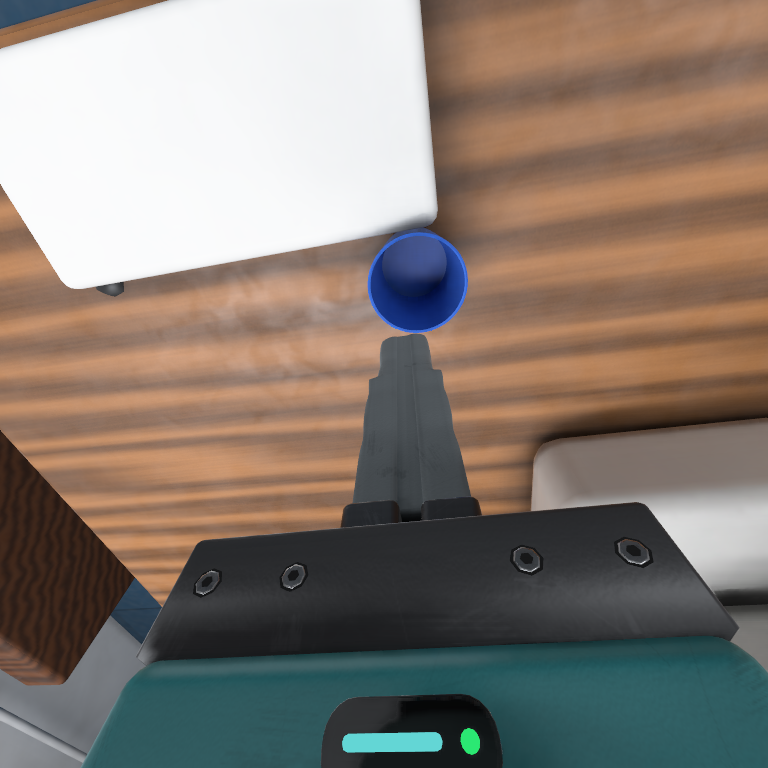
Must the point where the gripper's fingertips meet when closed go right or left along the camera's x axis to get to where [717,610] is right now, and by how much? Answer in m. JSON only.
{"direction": "right", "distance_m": 0.031}

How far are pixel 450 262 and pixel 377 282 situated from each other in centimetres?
6.0

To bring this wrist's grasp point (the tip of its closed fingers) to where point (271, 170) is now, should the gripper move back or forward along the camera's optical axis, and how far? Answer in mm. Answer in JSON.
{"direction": "forward", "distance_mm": 61}

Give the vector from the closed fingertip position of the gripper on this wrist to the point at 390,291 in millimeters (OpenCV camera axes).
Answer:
(-5, -63, 129)

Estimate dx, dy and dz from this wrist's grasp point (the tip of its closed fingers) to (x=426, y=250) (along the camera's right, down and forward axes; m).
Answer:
(0.025, -0.095, 0.121)

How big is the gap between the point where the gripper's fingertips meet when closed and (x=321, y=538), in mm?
115

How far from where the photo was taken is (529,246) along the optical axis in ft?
0.955

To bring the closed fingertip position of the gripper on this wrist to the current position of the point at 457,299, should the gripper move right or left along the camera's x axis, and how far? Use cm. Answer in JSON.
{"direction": "right", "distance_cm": 4.2}

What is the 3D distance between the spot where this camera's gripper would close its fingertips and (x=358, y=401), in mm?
217

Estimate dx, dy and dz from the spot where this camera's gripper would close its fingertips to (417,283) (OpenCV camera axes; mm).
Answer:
(19, -71, 135)

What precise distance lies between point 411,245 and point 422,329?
3.19 inches

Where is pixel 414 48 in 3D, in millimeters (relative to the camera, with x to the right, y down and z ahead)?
(17, -188, 196)

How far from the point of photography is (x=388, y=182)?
0.229 m

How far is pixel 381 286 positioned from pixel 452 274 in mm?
56

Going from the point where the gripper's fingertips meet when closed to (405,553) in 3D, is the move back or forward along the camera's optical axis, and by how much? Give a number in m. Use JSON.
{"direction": "back", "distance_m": 0.110}

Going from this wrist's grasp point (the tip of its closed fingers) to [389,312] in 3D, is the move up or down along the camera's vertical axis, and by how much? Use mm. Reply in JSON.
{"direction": "up", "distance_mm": 38}

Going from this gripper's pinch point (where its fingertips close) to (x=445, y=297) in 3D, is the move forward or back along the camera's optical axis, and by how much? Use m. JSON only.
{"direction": "forward", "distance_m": 0.106}

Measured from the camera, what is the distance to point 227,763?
0.039 meters

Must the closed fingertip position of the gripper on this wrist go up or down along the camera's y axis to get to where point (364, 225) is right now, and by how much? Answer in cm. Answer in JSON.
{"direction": "up", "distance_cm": 9.5}

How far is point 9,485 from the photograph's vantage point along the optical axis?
0.827 metres
